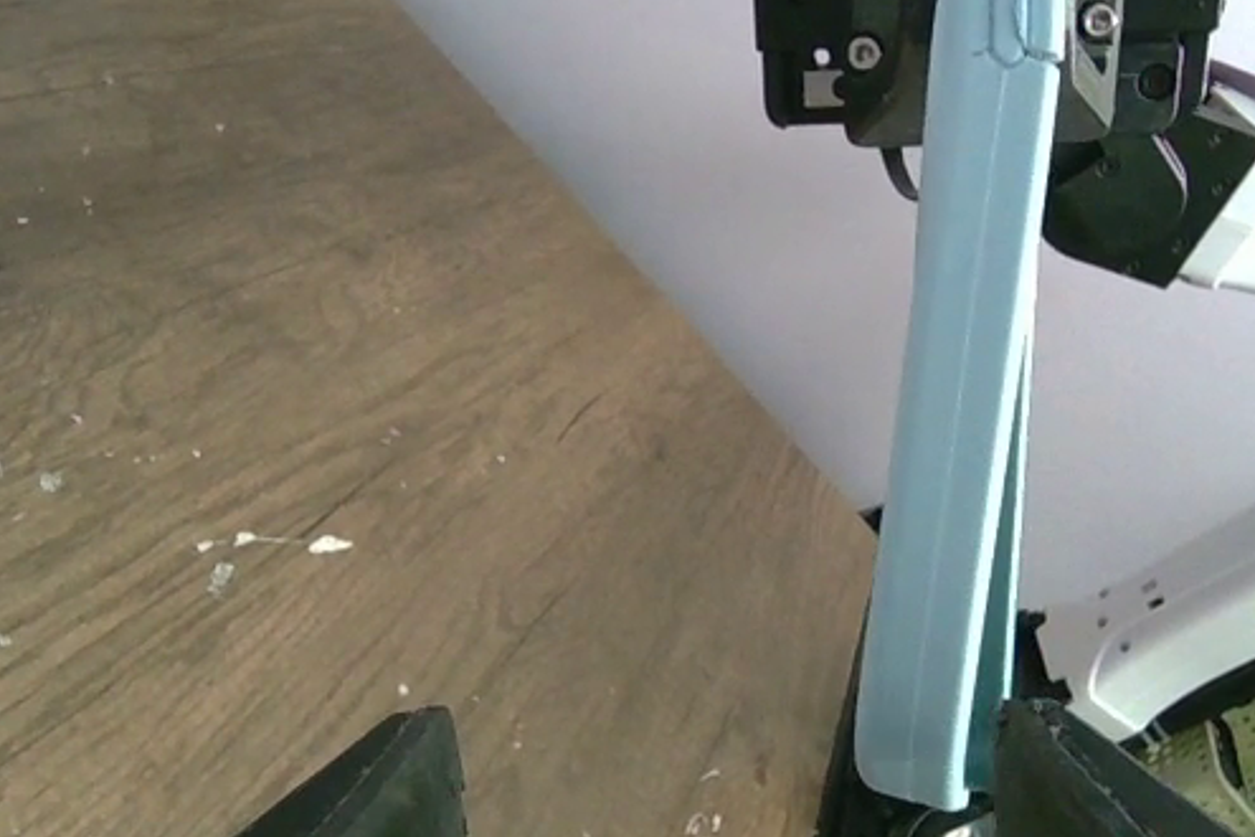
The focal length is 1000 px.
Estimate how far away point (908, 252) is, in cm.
78.2
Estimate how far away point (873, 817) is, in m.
0.570
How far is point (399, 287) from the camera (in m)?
0.557
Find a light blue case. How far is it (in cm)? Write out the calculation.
Pixel: (939, 650)
Opposite edges: (913, 289), (1034, 301)
Size in the image = √((1034 − 913)² + (301 − 289)²) = 122 px
True size ≈ 1.2 cm
Distance = focal length × true size / size in the image = 1000 × 1.2 / 122 = 9.8 cm
